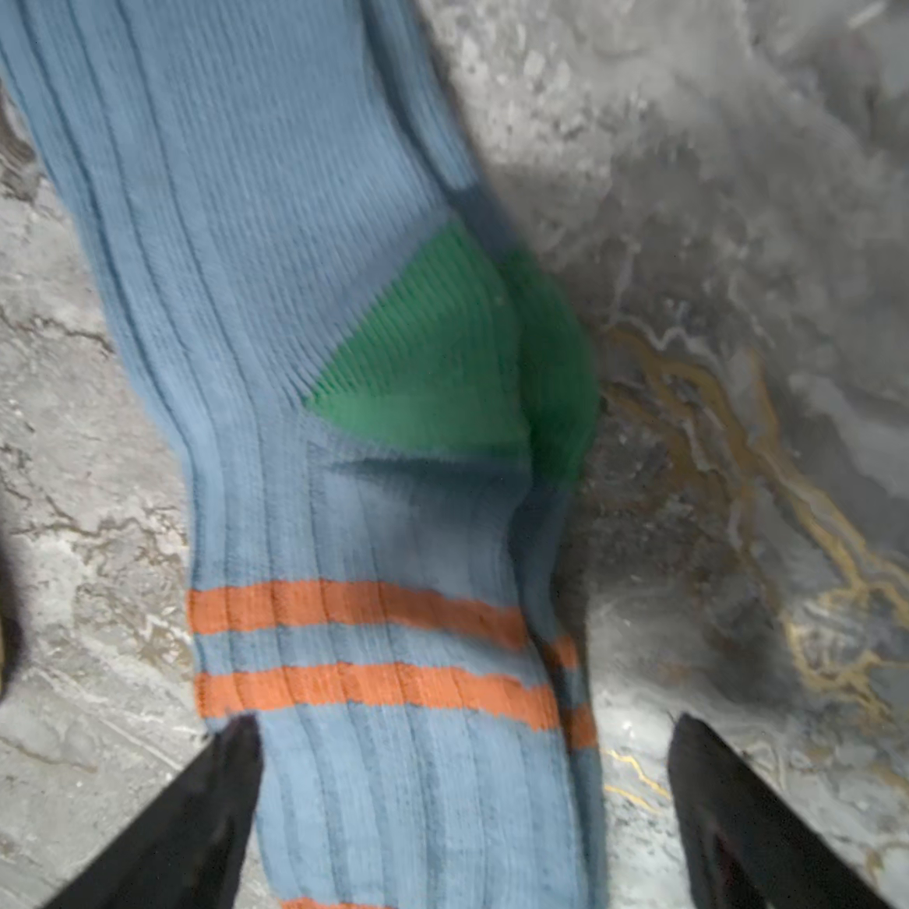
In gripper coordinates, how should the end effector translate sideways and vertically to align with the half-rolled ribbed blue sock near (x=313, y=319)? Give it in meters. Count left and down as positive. (+0.030, -0.062)
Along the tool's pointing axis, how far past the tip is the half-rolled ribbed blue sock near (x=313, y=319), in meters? 0.046
